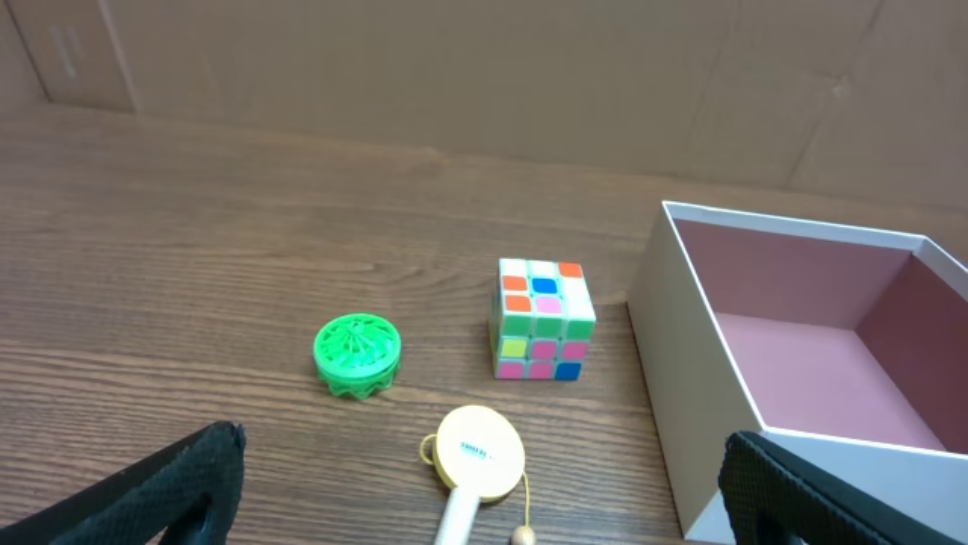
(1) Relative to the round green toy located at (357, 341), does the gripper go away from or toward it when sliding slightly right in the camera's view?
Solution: Away from.
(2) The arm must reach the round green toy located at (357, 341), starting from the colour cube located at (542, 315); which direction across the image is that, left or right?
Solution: Left.
